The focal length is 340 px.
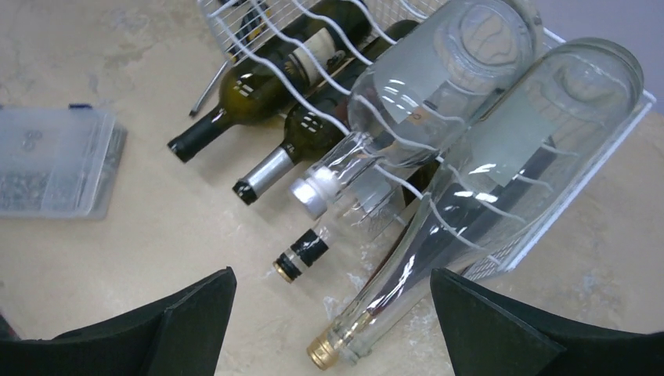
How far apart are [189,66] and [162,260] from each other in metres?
0.28

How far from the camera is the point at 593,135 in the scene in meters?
0.24

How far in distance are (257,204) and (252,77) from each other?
0.15 metres

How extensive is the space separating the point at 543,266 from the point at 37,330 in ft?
1.87

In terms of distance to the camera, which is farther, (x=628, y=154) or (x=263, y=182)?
(x=628, y=154)

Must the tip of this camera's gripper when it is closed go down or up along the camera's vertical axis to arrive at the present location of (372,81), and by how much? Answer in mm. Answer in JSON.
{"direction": "up", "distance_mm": 120}

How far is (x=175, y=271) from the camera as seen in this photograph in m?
0.39

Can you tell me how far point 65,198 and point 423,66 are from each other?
418 millimetres

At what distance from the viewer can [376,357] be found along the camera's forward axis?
354 mm

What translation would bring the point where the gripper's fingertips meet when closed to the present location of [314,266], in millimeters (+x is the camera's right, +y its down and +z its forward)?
(-25, 49, 242)

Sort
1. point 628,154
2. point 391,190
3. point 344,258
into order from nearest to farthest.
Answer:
point 391,190 < point 344,258 < point 628,154

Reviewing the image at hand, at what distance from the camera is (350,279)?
382 millimetres

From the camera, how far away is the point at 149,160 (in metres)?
0.44

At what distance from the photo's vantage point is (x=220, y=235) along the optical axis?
40.3 centimetres

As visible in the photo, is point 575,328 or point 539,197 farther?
point 539,197

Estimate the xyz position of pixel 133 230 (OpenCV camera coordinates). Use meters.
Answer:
(-0.248, 0.047, 0.408)

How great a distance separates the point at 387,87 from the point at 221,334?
202mm

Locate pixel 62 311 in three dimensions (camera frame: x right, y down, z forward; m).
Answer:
(-0.311, 0.135, 0.379)

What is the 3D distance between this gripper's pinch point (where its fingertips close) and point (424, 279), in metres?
0.11

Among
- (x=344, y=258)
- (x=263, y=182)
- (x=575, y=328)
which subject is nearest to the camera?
(x=575, y=328)

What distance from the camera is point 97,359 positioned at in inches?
2.40

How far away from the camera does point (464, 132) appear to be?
26.4 cm

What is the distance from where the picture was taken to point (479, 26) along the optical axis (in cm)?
25.6

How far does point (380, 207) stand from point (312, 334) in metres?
0.16

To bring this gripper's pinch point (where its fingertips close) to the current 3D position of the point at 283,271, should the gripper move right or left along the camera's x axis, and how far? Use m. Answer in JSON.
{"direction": "left", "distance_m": 0.050}

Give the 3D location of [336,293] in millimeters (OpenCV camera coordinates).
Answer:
(-2, 112, 377)

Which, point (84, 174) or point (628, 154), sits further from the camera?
point (628, 154)
